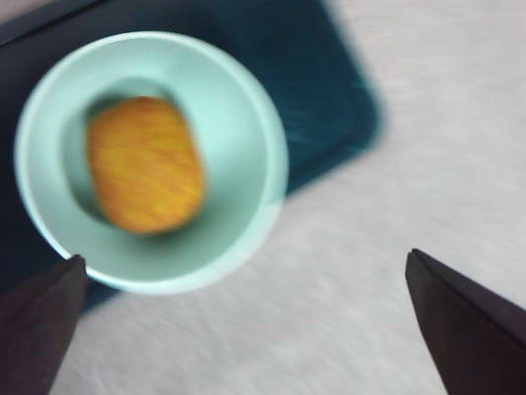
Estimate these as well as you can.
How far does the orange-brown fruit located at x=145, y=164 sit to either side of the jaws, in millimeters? left 52
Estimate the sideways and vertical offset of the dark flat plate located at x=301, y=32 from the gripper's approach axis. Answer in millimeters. right 33 and up 41
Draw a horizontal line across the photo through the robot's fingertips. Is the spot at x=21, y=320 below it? yes
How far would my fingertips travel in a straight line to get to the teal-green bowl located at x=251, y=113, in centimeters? 12.0
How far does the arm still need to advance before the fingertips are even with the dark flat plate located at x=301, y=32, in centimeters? 19.2
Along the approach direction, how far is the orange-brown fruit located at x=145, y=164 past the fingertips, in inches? 4.1
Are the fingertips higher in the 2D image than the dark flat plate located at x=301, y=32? no
